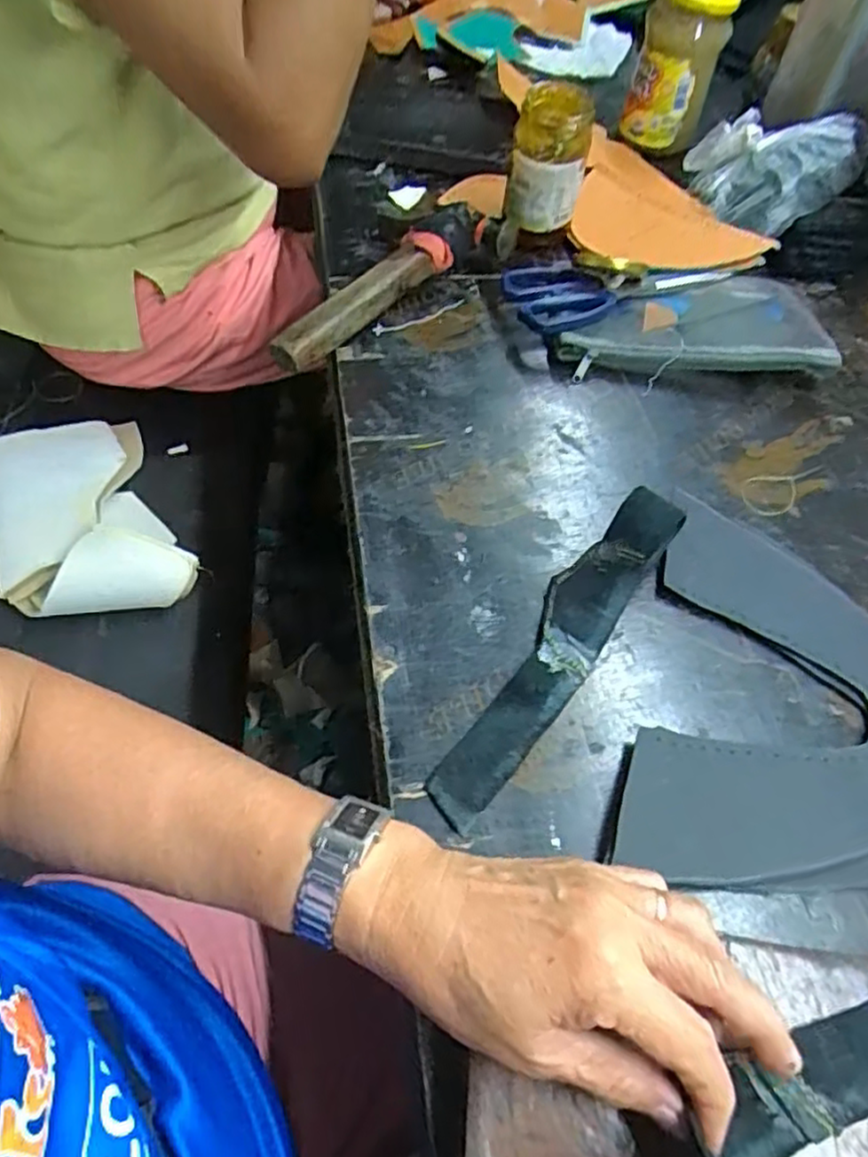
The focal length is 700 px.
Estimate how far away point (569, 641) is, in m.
0.34
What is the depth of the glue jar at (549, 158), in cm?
55.3
